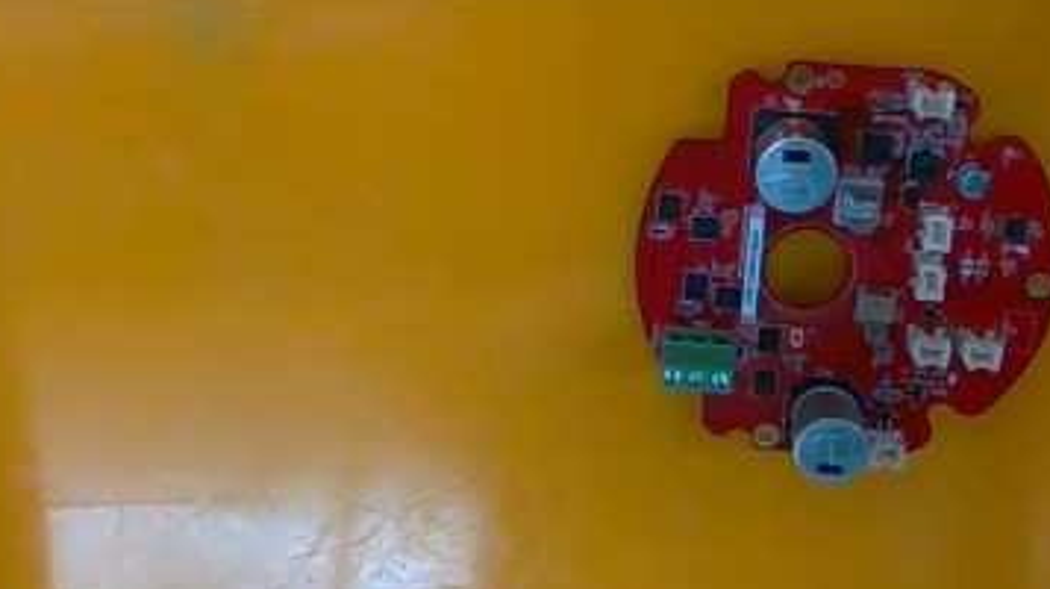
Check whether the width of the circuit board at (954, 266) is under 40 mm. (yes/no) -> No.
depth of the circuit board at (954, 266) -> The circuit board at (954, 266) sits about 250 mm away.
